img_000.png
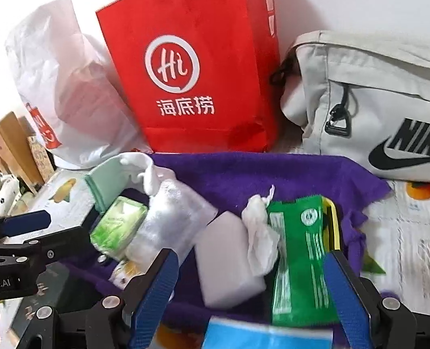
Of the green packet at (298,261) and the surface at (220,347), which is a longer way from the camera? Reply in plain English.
Ranking the green packet at (298,261) and the surface at (220,347) by depth, the farther comes out as the green packet at (298,261).
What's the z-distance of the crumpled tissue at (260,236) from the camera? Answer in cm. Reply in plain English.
From the lens, the crumpled tissue at (260,236) is about 20.4 centimetres away.
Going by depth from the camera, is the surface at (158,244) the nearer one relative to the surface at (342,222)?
no
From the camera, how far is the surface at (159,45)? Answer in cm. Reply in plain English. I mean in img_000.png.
The picture puts the surface at (159,45) at a depth of 29.2 centimetres.
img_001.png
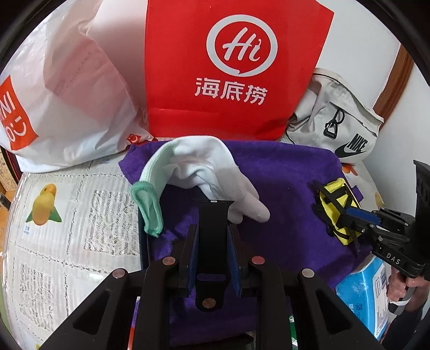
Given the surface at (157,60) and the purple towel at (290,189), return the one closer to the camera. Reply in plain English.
Of the surface at (157,60) and the purple towel at (290,189), nearest the camera position is the surface at (157,60).
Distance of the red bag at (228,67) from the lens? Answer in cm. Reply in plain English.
Measured from the camera, the red bag at (228,67) is 16.1 centimetres away.
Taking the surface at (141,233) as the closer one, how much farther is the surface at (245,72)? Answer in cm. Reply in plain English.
Measured from the camera, the surface at (245,72) sits behind the surface at (141,233) by 3.7 centimetres.
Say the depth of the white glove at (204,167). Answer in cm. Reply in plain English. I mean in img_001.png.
The white glove at (204,167) is at a depth of 16.4 centimetres.
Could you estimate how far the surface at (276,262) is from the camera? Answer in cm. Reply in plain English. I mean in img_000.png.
The surface at (276,262) is at a depth of 19.7 centimetres.
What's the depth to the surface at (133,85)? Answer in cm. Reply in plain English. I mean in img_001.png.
In camera coordinates, the surface at (133,85) has a depth of 18.3 centimetres.
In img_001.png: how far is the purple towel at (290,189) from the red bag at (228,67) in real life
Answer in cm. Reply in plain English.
Measured point to point, the red bag at (228,67) and the purple towel at (290,189) are 18.9 centimetres apart.
